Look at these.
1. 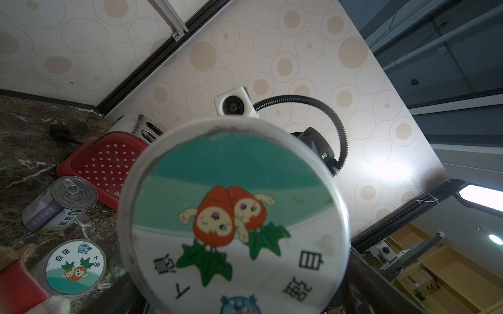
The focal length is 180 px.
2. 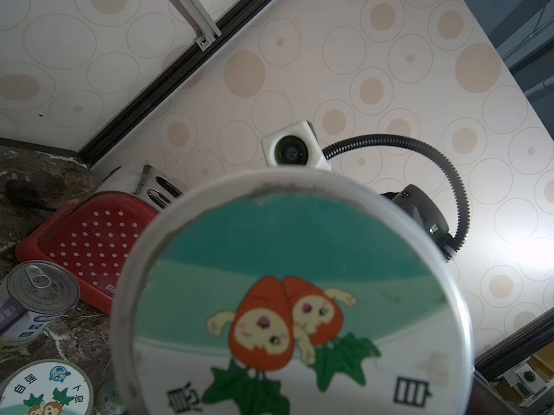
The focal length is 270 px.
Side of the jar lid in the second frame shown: left.
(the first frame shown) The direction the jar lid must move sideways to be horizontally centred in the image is right.
